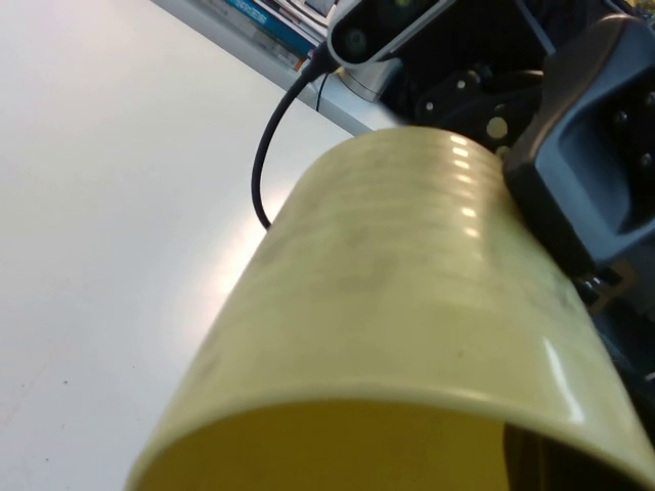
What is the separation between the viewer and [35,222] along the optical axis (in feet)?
1.460

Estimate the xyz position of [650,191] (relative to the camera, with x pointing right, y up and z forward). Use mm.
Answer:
(75, 14, 144)

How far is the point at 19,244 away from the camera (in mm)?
422

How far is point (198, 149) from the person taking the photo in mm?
653

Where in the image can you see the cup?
[409,287]

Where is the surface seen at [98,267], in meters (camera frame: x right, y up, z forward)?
(-0.163, -0.010, 0.449)

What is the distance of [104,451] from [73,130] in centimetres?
31.4

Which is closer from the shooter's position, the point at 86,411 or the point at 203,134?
the point at 86,411

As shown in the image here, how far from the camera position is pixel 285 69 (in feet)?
3.075

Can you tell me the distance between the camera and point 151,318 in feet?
1.450

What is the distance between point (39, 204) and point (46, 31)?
28.4 centimetres

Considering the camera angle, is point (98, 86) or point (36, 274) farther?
point (98, 86)

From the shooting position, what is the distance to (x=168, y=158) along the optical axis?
608 millimetres

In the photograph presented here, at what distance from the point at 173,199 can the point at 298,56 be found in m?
0.476

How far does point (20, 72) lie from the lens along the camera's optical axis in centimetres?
57.0

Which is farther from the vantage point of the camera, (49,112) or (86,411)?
(49,112)

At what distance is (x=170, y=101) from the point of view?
27.43 inches

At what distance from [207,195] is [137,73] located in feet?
0.670
